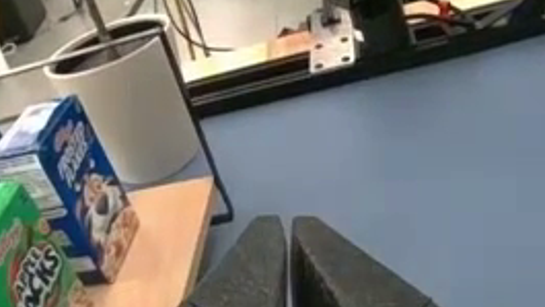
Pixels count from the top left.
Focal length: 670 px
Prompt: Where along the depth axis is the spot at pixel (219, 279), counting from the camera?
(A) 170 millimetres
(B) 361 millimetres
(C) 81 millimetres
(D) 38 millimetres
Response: (C) 81 millimetres

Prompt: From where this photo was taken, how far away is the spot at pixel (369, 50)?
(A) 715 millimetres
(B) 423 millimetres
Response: (A) 715 millimetres

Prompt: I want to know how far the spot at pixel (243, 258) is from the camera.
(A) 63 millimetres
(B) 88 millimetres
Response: (B) 88 millimetres

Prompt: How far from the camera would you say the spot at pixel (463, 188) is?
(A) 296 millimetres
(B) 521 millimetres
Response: (B) 521 millimetres

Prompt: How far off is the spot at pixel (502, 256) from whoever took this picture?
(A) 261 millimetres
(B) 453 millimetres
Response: (B) 453 millimetres

